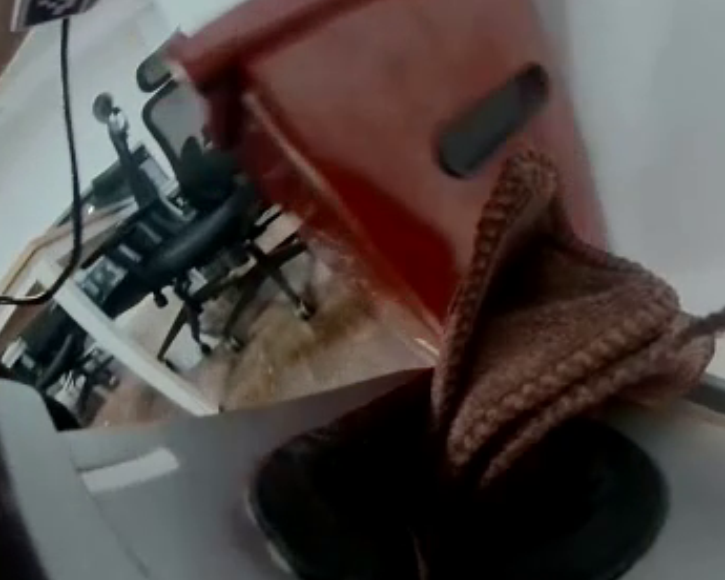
Point <291, 305> — depth?
Looks like 119.3cm.
What depth would a depth sensor at the camera report for point <305, 270>?
Estimated at 131.9cm.
Tell me the distance from the viewpoint to point <232, 373>.
The camera is 112.2cm from point <232, 373>.
What depth would a depth sensor at the camera report for point <312, 366>?
Estimated at 89.3cm.
Depth check: which is nearer the camera, point <320, 347> or point <198, 389>?
Going with point <320, 347>.
I want to know how far point <181, 246> is from the camera.
96.4cm or so.
